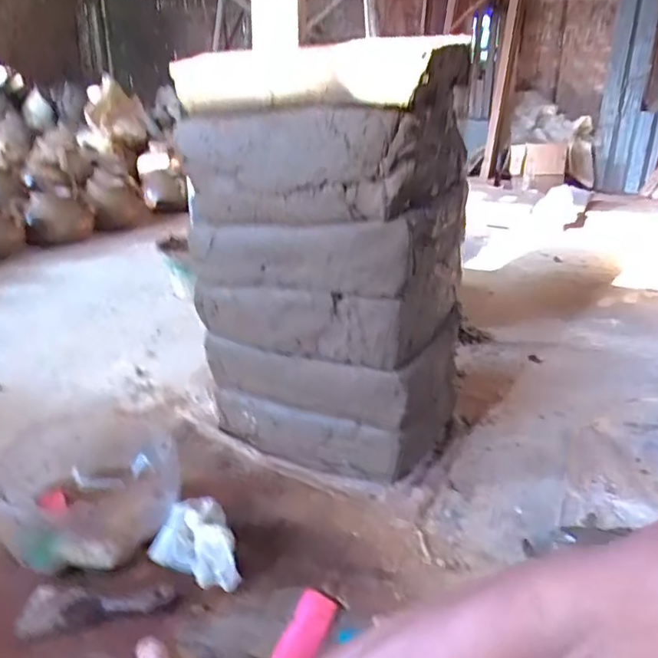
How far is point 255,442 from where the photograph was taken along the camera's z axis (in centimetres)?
101.8

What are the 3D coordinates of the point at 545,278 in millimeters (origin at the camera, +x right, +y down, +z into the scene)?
(735, -174, 1972)

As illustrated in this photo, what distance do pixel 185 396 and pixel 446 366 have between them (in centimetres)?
54.2

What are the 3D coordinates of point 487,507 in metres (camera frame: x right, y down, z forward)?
(0.240, 0.270, 0.884)

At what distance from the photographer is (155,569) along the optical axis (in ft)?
2.54

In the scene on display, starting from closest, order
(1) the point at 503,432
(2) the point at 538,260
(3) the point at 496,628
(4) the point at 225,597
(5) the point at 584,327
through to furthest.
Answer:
(3) the point at 496,628
(4) the point at 225,597
(1) the point at 503,432
(5) the point at 584,327
(2) the point at 538,260

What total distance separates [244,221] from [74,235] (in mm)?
1814

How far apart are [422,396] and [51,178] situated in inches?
90.44

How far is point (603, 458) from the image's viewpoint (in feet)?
3.26

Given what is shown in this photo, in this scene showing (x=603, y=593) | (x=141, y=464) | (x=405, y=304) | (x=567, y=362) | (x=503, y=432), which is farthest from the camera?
(x=567, y=362)

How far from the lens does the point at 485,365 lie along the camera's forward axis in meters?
1.37

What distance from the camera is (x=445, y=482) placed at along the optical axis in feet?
3.12

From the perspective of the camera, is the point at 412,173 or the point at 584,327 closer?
the point at 412,173

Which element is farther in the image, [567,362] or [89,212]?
[89,212]

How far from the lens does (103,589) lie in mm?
752

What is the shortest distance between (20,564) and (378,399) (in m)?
0.53

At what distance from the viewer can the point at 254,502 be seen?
34.67 inches

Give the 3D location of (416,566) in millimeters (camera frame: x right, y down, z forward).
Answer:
(117, 318, 784)

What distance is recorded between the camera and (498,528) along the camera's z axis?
0.85 metres

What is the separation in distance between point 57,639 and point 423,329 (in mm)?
623

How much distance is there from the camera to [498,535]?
2.743 feet

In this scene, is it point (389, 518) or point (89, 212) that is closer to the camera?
point (389, 518)

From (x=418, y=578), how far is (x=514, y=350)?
0.77 m
